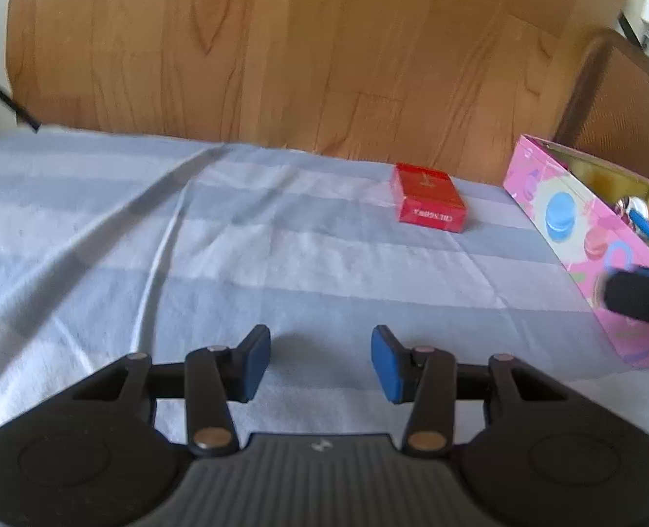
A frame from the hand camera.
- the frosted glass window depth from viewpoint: No frosted glass window visible
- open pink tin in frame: Yes
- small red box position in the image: (429, 197)
